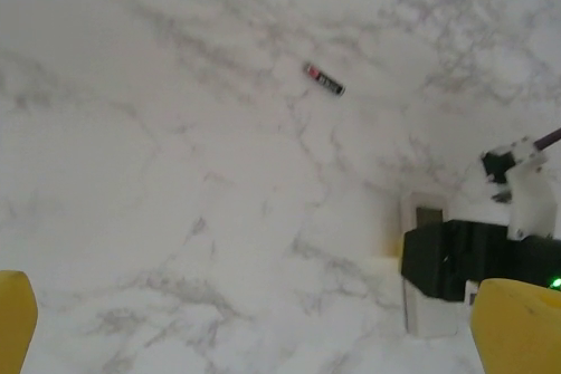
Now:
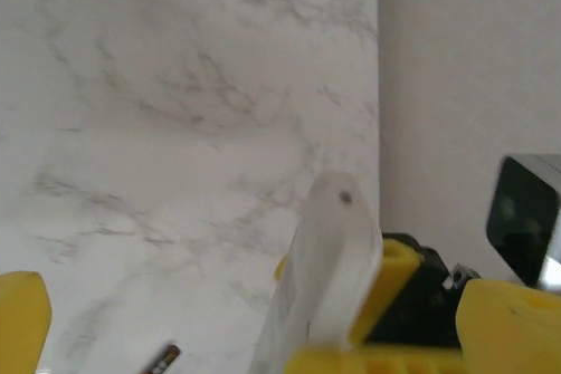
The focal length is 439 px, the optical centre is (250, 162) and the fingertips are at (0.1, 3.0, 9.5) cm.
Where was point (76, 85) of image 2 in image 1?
[317, 170]
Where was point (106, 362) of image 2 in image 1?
out of view
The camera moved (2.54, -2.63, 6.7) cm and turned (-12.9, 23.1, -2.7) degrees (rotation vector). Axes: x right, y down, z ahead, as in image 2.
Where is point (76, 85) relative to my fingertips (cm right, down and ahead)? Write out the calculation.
In image 1: (317, 170)
Lens distortion: small
Without the rotation = (317, 170) rotated by (12.9, -23.1, 2.7) degrees = (138, 67)
Disparity in x = 138 - 76 = 62 px
Pixels from centre = 138 - 250 = -112 px
Depth = (focal length · move right - pixels from centre · move ahead) / disparity = (439 · 2.54 - (-112) · 6.7) / 62 = (1115.06 - (-750.4)) / 62 = 1865.46 / 62 = 30.1 cm
Right of the camera = (x - centre x) · depth / focal length = (76 - 250) · 30.1 / 439 = -11.9 cm
Down from the camera = (y - centre y) · depth / focal length = (85 - 162) · 30.1 / 439 = -5.3 cm
From the fingertips = (right, down, depth) - fingertips = (-11.9, -5.3, 30.1) - (0.1, 3.0, 9.5) = (-12.0, -8.3, 20.6) cm
Between the fingers? no
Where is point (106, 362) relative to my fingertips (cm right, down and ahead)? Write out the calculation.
In image 1: out of view, so can't triangulate
Estimated depth ≈ 30.9 cm
Right of the camera = (x - centre x) · depth / focal length = (106 - 250) · 30.9 / 439 = -10.1 cm
Down from the camera = (y - centre y) · depth / focal length = (362 - 162) · 30.9 / 439 = 14.1 cm
From the fingertips = (right, down, depth) - fingertips = (-10.1, 14.1, 30.9) - (0.1, 3.0, 9.5) = (-10.2, 11.1, 21.4) cm
Between the fingers? no
